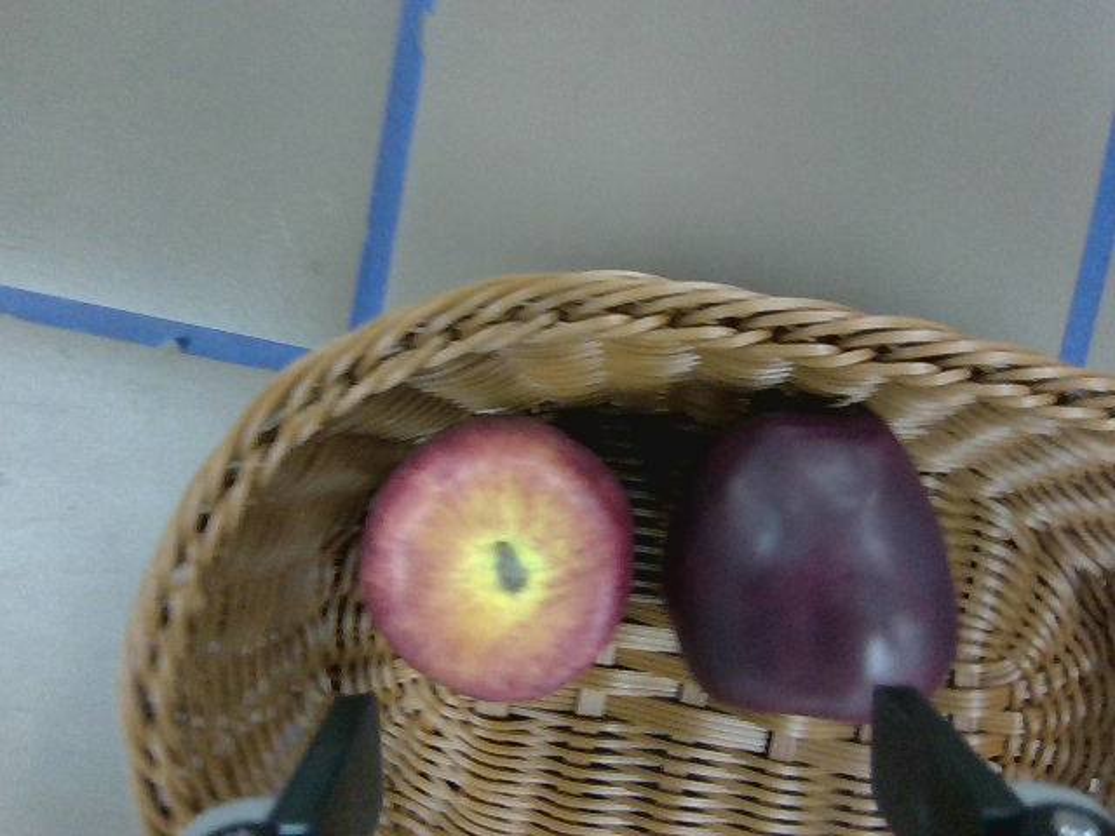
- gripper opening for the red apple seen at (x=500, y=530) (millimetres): 68
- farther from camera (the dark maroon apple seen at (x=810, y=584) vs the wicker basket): wicker basket
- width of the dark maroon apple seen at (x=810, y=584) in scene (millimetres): 69
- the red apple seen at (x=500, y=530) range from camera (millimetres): 197
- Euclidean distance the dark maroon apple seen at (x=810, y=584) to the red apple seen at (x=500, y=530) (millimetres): 75
